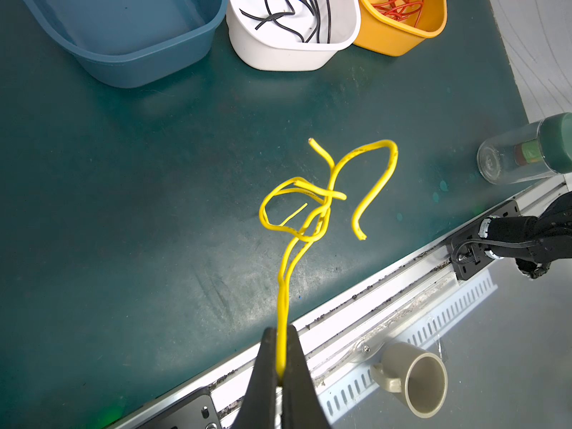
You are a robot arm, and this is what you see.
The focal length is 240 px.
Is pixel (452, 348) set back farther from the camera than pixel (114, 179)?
Yes.
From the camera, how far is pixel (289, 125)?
Approx. 12.6 in.
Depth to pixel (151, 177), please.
Approx. 10.0 in.
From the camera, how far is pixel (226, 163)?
Approx. 11.2 in.
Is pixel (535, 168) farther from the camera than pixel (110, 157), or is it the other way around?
Pixel (535, 168).
